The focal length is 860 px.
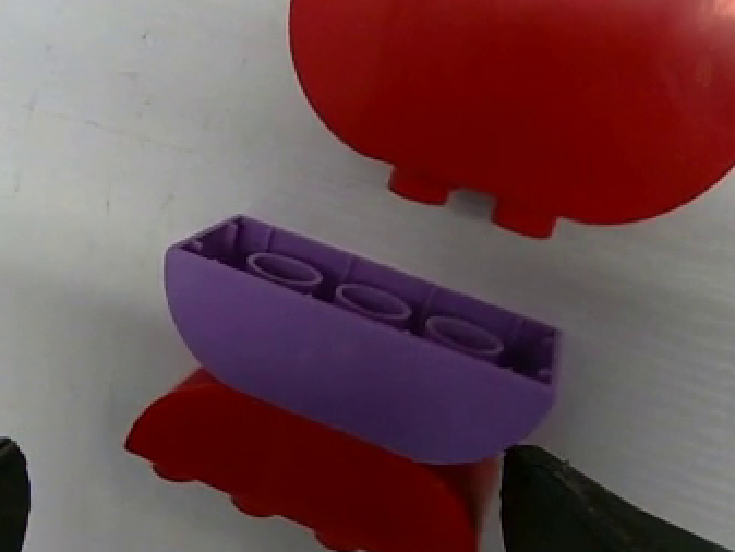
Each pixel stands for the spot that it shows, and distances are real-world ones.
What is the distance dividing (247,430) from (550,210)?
0.059m

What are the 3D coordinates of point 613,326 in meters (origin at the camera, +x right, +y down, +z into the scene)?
(0.043, 0.009, 0.153)

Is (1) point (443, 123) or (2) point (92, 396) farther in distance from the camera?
(2) point (92, 396)

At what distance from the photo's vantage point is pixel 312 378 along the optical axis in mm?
133

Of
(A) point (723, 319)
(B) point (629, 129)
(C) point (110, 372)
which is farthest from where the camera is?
(C) point (110, 372)

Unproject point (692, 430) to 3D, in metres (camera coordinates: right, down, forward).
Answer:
(0.057, 0.028, 0.154)

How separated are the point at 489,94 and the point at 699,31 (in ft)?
0.084

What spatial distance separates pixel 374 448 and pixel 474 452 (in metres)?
0.016

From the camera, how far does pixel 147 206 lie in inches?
6.62

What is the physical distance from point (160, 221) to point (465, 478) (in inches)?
3.06

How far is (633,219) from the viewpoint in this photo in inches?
4.66

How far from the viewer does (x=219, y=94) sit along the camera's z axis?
16.0 centimetres

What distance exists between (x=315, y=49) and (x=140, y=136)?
0.184 feet

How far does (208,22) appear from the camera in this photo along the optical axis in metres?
0.158

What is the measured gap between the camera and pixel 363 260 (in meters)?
0.157

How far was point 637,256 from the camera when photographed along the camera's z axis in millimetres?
150

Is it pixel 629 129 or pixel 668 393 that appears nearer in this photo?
pixel 629 129

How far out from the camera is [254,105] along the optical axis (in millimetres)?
159

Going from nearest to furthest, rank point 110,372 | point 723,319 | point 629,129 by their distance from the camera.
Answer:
point 629,129
point 723,319
point 110,372

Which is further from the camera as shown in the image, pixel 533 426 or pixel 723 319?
pixel 723 319

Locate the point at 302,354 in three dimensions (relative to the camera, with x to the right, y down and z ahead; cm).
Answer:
(-1.0, 1.2, 13.3)

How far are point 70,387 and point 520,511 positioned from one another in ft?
0.333

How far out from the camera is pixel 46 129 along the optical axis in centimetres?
16.9
